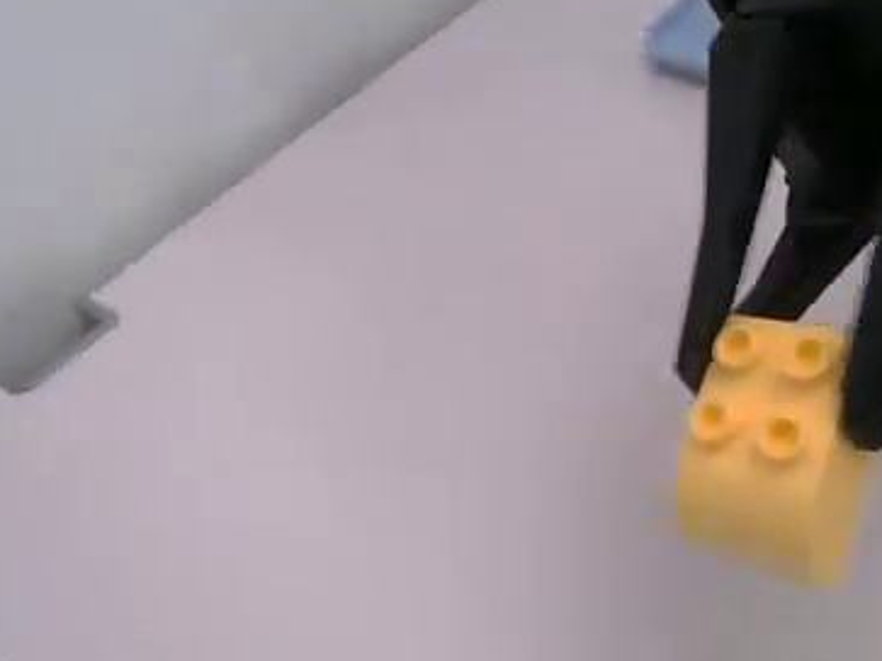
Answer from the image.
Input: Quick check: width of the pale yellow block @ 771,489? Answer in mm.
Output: Around 36 mm
